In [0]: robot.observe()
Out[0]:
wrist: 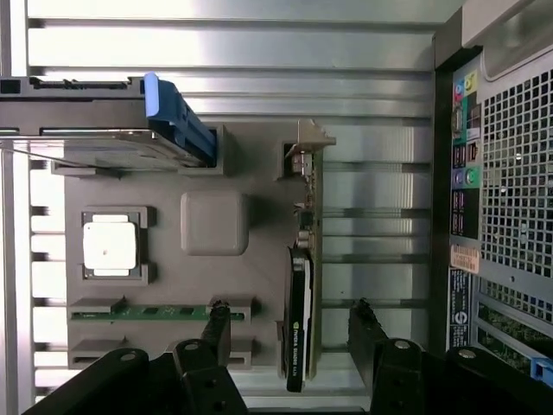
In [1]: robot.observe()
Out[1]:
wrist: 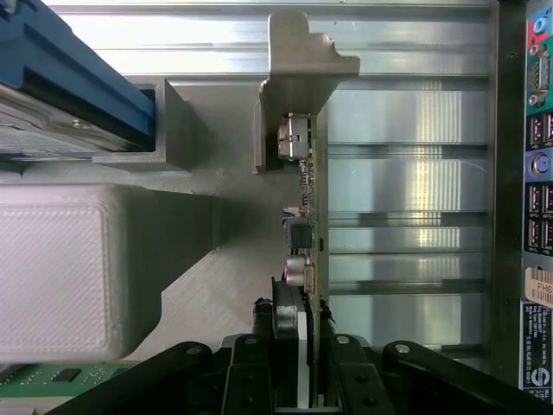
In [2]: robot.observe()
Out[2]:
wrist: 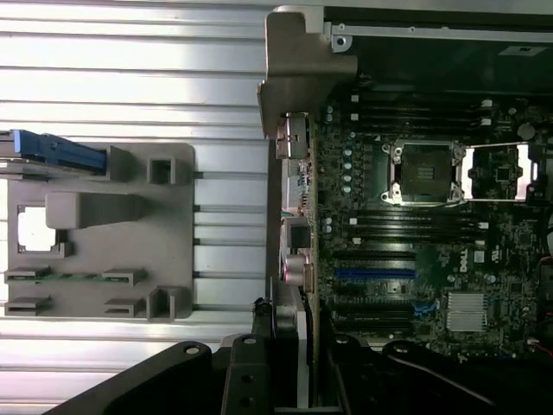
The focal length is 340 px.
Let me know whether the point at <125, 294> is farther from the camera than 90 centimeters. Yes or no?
No
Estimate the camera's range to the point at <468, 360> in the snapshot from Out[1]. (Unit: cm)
20.0
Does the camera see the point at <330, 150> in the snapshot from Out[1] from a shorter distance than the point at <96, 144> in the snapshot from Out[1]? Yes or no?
No
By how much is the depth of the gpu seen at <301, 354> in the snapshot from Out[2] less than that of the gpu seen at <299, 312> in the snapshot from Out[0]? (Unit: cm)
10.0
